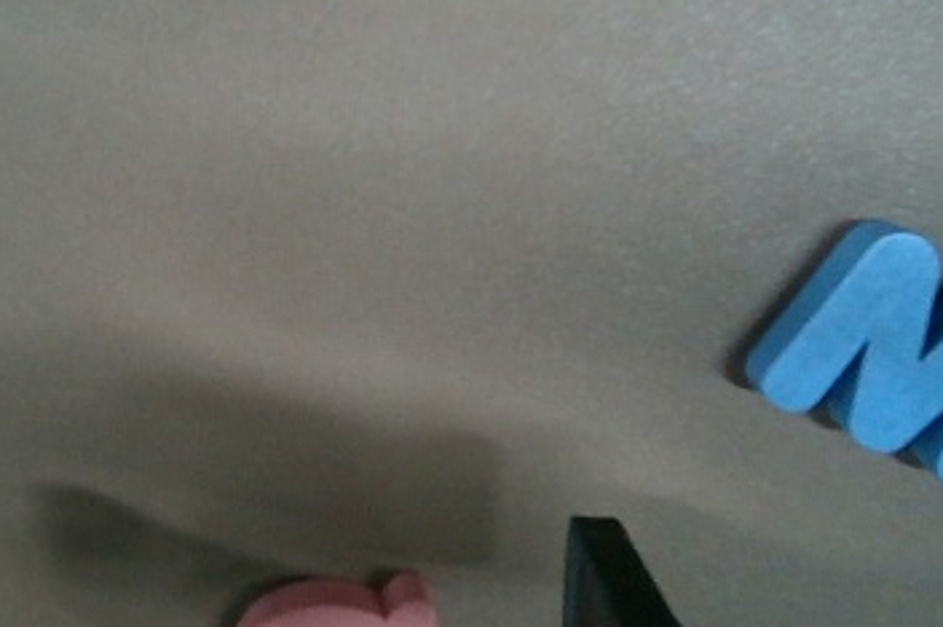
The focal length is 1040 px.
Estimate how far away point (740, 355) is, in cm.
15.7
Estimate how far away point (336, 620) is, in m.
0.158
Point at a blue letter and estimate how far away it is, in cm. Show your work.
Location: (917, 365)
Edge pixels: (860, 441), (939, 271)
Size in the image = sqrt((939 - 860)^2 + (441 - 271)^2) = 187 px
Real size: about 2.7 cm
Depth = focal length * real size / size in the image = 1040 * 2.7 / 187 = 15.0 cm
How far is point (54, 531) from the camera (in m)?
0.164
